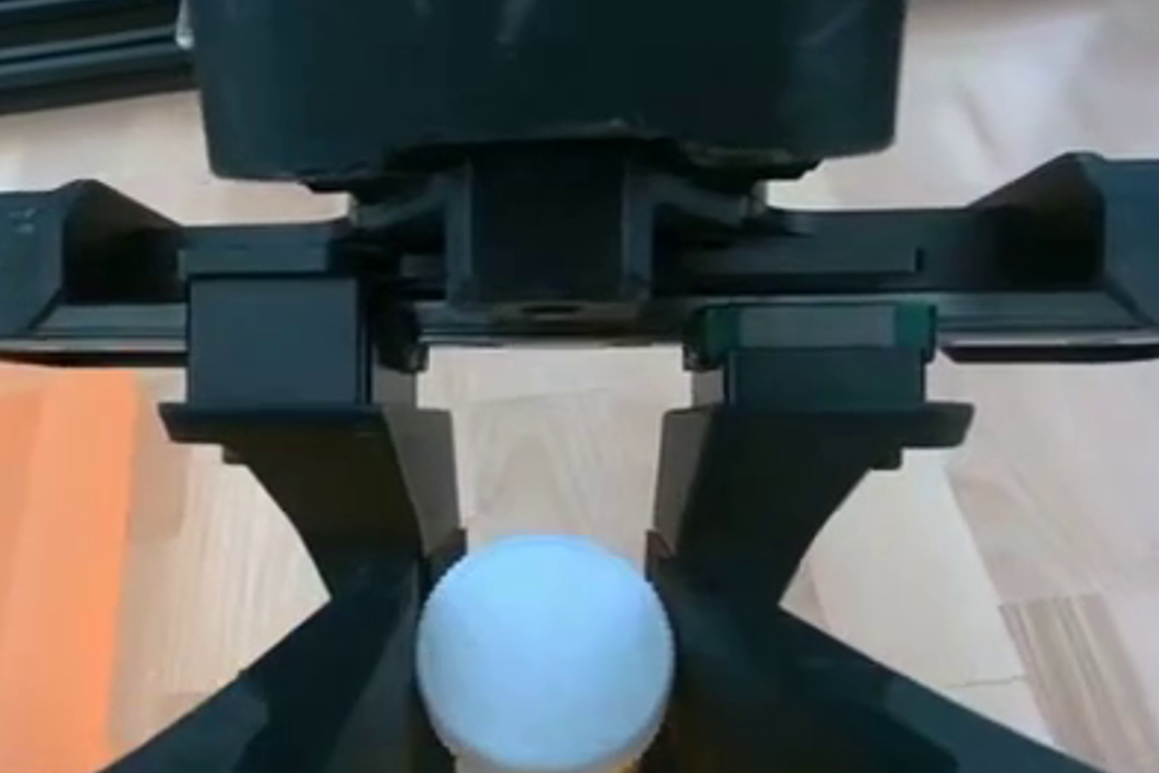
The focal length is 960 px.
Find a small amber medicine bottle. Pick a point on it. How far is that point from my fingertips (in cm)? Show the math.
Where the fingertips would meet: pixel (543, 604), depth: about 11.0 cm
Small amber medicine bottle: pixel (542, 671), depth: about 9.3 cm
Ahead = object depth - fingertip depth = 9.3 - 11.0 = -1.7 cm
Right of the fingertips: about -0.2 cm
Down from the fingertips: about 0.4 cm
Distance = sqrt(ahead^2 + right^2 + down^2) = sqrt((-1.7)^2 + (-0.2)^2 + 0.4^2) = 1.8 cm
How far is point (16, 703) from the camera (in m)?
0.271
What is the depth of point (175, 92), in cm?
42.1
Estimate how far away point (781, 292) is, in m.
0.113
